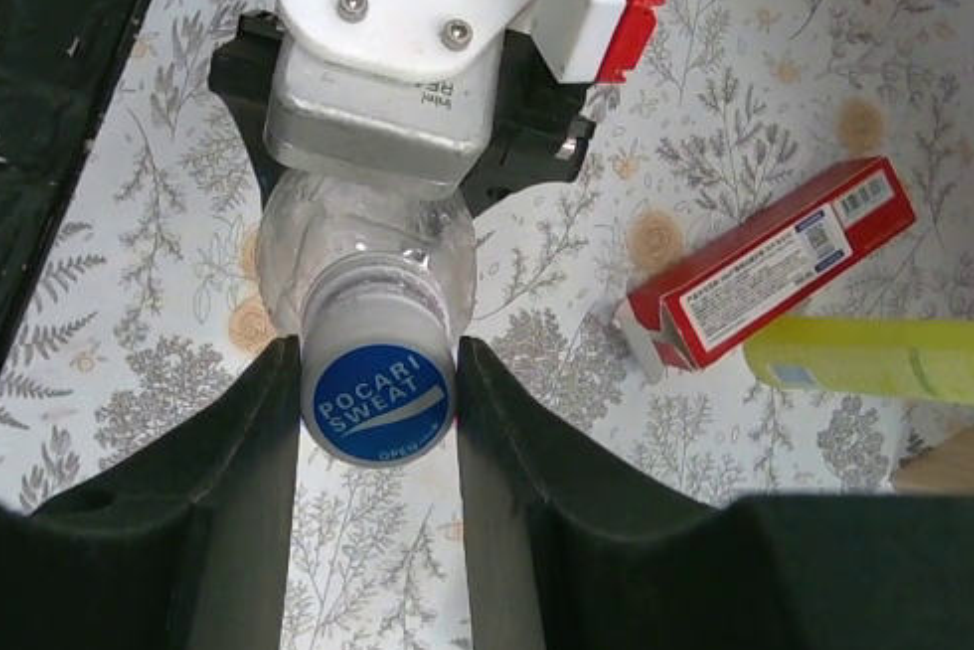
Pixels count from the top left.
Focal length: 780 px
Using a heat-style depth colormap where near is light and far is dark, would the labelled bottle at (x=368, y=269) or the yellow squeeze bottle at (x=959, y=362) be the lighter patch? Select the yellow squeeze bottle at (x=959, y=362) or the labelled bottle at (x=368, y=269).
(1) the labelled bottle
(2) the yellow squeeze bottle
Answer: 1
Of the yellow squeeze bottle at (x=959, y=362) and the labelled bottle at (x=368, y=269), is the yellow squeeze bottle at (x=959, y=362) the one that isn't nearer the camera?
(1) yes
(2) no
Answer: 1
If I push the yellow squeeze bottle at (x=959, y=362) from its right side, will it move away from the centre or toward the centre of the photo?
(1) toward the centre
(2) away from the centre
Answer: 1
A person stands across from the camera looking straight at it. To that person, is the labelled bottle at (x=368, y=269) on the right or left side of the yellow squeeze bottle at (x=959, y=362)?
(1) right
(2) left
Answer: 1
